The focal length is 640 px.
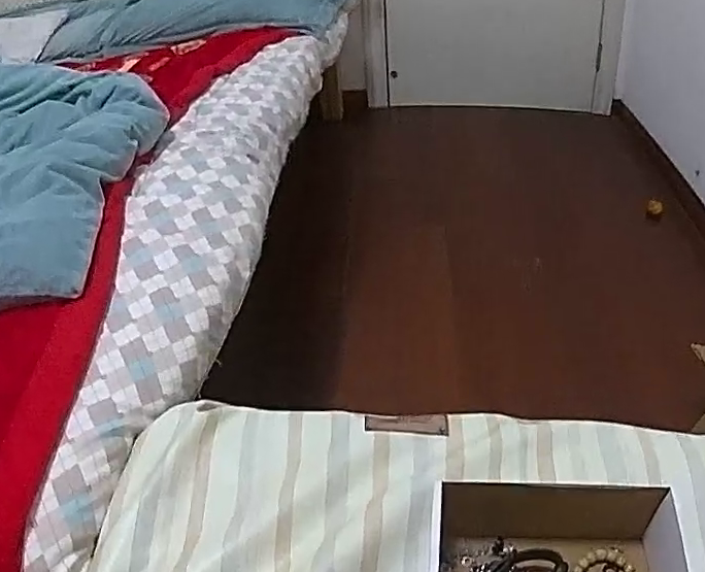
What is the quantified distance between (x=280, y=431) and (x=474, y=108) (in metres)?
2.031

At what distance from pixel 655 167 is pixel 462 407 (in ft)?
4.235

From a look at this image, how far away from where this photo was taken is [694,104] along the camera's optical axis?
63.72 inches

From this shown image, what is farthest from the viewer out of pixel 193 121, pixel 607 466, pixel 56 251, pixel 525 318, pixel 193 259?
pixel 525 318

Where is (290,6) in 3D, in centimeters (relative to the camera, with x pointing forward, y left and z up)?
(164.7, 17.8, 79.3)

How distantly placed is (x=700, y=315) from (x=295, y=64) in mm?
1098

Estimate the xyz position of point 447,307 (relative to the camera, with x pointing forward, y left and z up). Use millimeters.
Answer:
(1381, -208, -45)

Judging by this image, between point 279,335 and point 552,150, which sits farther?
point 552,150

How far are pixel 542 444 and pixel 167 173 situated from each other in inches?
26.26

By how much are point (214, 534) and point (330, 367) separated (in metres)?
0.794

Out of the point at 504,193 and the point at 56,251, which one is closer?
the point at 56,251

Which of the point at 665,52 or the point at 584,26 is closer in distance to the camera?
the point at 665,52

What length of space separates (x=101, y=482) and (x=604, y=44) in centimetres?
228.2

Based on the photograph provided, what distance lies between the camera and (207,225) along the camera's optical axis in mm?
833

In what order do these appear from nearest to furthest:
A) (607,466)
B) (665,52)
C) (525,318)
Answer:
(607,466) → (525,318) → (665,52)

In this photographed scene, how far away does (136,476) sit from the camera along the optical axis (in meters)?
0.513

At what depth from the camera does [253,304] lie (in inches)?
56.36

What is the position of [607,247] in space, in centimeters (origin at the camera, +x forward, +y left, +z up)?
(155.7, -65.3, 12.4)

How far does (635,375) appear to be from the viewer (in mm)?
1190

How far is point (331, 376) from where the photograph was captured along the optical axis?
1234mm

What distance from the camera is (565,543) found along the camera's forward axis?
43.5 centimetres

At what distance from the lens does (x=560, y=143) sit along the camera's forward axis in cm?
206.9

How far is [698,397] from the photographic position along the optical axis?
3.737 ft
